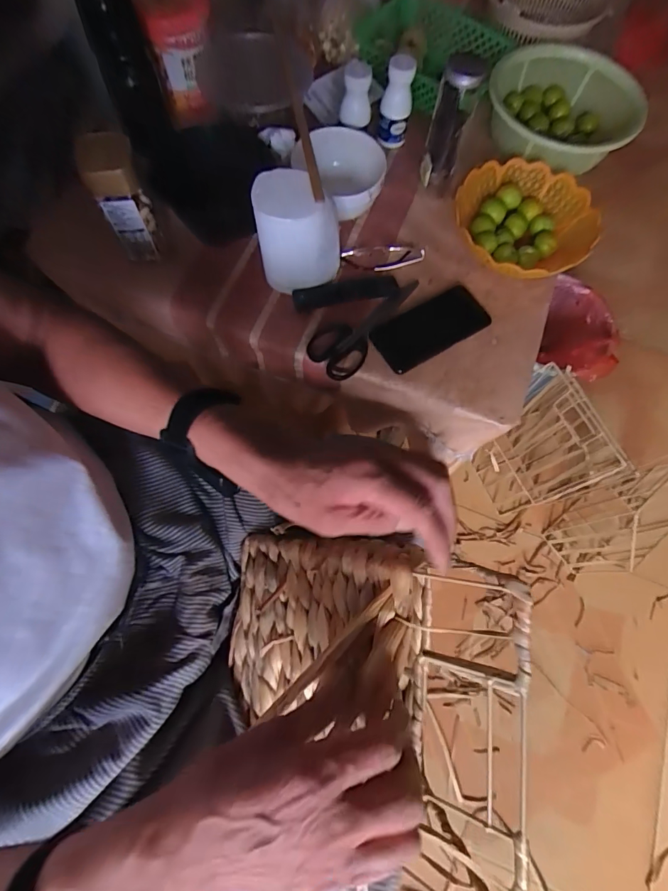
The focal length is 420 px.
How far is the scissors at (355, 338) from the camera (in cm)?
58.5
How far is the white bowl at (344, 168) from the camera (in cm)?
63.3
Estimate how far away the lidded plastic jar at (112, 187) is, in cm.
54.4
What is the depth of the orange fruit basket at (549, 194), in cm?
61.9
